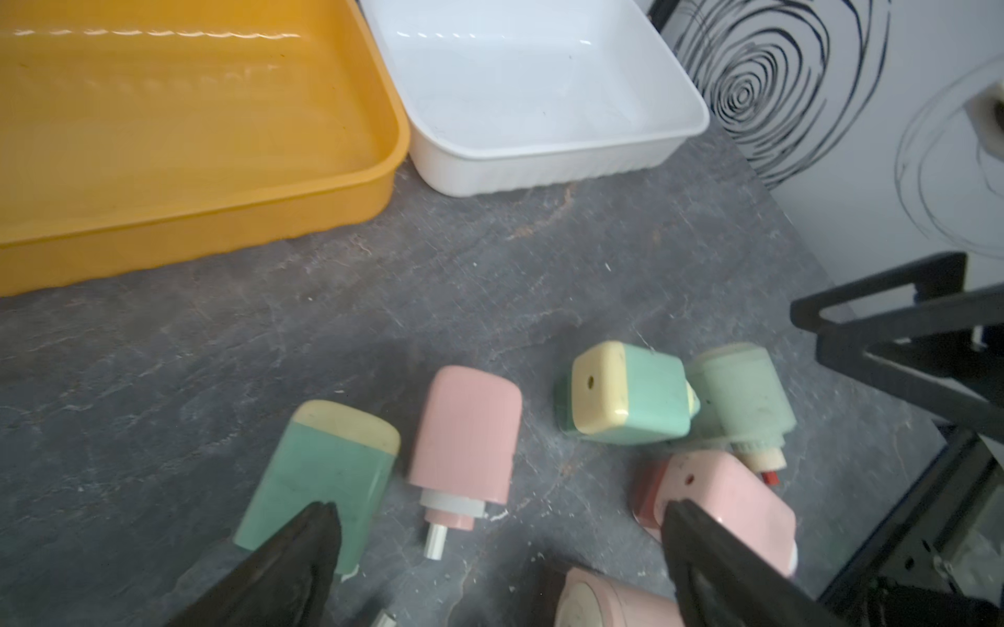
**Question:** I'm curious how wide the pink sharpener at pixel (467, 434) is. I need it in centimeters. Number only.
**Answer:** 5.3

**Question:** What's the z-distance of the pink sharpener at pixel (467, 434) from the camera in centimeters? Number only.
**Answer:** 18.8

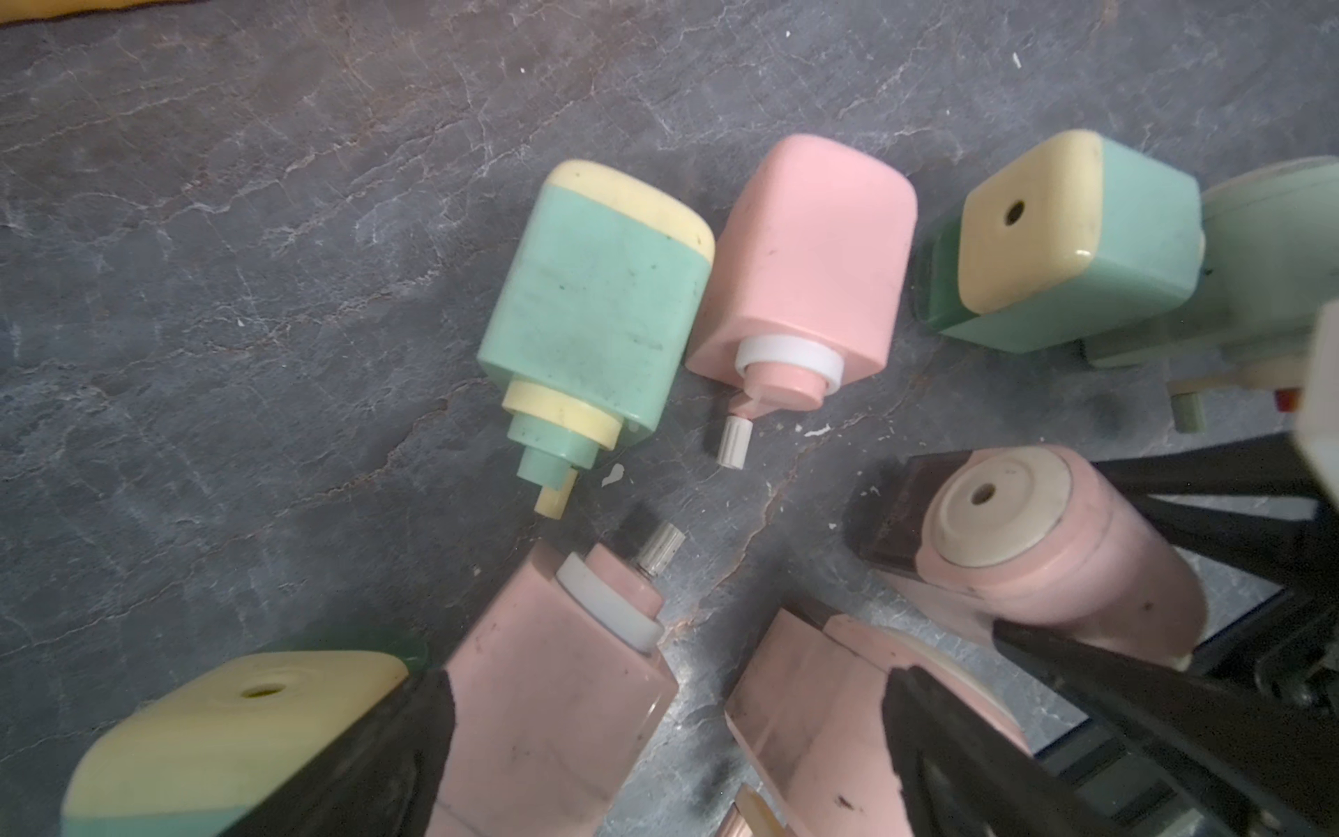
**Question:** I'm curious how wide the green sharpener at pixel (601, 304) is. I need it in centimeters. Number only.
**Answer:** 5.1

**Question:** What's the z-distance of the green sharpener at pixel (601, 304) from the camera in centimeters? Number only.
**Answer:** 12.7

